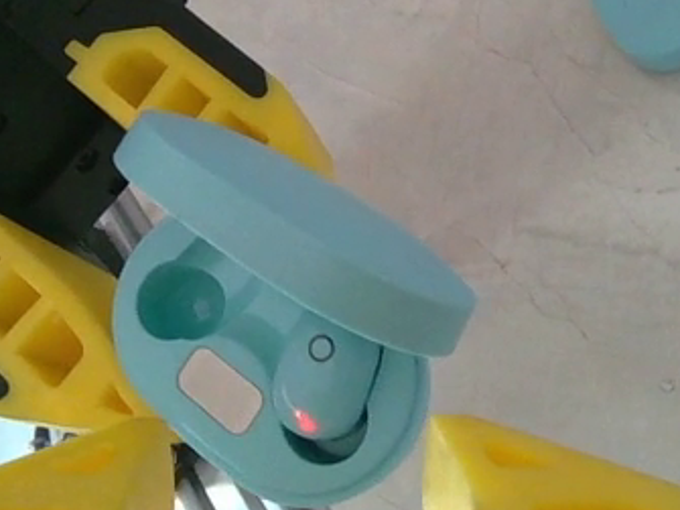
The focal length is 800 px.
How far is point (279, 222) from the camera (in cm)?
10.3
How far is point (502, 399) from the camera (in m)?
0.36
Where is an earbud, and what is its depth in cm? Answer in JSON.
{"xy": [325, 372], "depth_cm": 12.1}
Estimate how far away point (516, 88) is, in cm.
40.1
